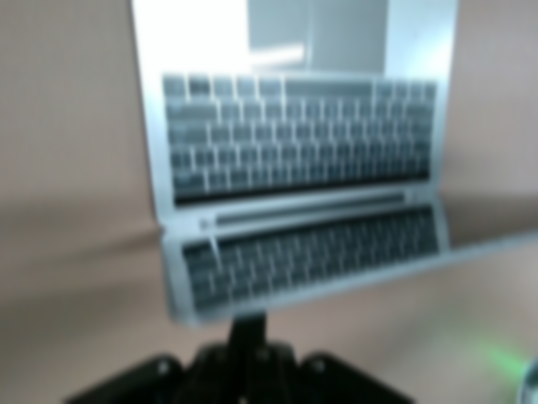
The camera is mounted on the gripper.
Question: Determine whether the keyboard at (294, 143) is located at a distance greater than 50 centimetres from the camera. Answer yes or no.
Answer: no

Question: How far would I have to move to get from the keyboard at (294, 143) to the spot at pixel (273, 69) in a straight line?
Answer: Somewhere around 6.3 centimetres.

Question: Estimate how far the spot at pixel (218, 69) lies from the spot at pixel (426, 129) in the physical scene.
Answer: roughly 22.1 centimetres

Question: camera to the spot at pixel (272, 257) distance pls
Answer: Depth: 27.8 centimetres.

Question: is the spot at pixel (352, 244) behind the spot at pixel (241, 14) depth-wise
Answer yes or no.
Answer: yes

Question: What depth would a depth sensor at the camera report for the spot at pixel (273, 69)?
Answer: 26.6 centimetres from the camera.

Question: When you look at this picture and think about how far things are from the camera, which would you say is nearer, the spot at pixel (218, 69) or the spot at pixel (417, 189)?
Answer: The spot at pixel (218, 69) is in front.

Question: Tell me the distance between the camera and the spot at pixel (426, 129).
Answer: That's 33.8 centimetres.

